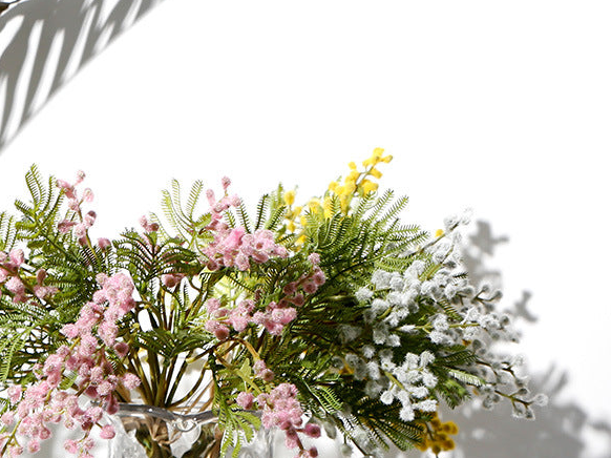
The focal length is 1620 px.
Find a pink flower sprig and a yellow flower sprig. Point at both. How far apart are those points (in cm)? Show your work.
Pink flower sprig: pixel (71, 384), depth ≈ 100.4 cm
Yellow flower sprig: pixel (336, 191), depth ≈ 115.9 cm
Offset in the image plane ≈ 22.6 cm
Depth offset = 115.9 − 100.4 = 15.5 cm
Total distance = √(offset in the image plane² + depth offset²) = √(22.6² + 15.5²) = 27.4 cm
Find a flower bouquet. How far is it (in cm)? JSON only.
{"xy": [171, 359], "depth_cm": 106.2}
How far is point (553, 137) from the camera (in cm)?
125.7
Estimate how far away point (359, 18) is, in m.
1.254
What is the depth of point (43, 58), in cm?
126.0
